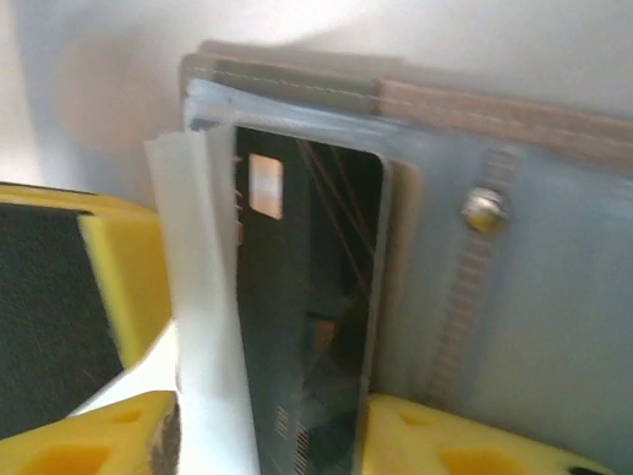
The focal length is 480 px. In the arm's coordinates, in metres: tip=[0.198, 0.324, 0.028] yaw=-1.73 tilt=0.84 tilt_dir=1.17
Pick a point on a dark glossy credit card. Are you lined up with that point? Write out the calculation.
Dark glossy credit card: pixel (311, 317)
Going straight down, the gripper lands at: (306, 396)
Error right in the image: about 0.000 m
Error up in the image: about 0.018 m
Image right, in the arm's axes = (cos(yaw), sin(yaw)) = (cos(-1.73), sin(-1.73)) = (-0.159, -0.987)
Image up, in the arm's axes = (-sin(yaw), cos(yaw)) = (0.987, -0.159)
Move = error right * image right + error up * image up = 0.000 * (-0.159, -0.987) + 0.018 * (0.987, -0.159) = (0.018, -0.003) m
Target = tip + move = (0.198, 0.324) + (0.018, -0.003) = (0.216, 0.321) m
Length of the move = sqrt(0.018^2 + (-0.003)^2) = 0.018 m
Lined up (within 0.02 m)? 0.018 < 0.02, so yes
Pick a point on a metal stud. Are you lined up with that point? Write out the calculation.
Metal stud: pixel (479, 207)
Going straight down, the gripper lands at: (306, 396)
Error right in the image: about 0.027 m
Error up in the image: about 0.043 m
Image right, in the arm's axes = (cos(yaw), sin(yaw)) = (cos(-1.73), sin(-1.73)) = (-0.159, -0.987)
Image up, in the arm's axes = (-sin(yaw), cos(yaw)) = (0.987, -0.159)
Move = error right * image right + error up * image up = 0.027 * (-0.159, -0.987) + 0.043 * (0.987, -0.159) = (0.038, -0.033) m
Target = tip + move = (0.198, 0.324) + (0.038, -0.033) = (0.236, 0.291) m
Length of the move = sqrt(0.038^2 + (-0.033)^2) = 0.050 m
Lined up (within 0.02 m)? 0.050 >= 0.02, so no
